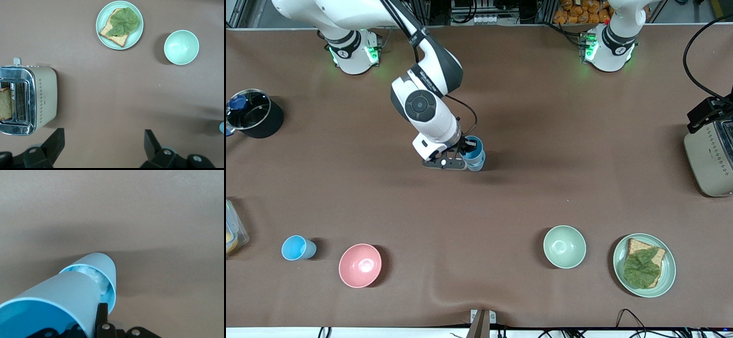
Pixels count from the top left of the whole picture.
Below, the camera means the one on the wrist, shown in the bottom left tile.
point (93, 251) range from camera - 28cm
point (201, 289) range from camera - 28cm
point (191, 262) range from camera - 27cm
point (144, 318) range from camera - 30cm
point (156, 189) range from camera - 24cm
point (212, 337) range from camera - 30cm
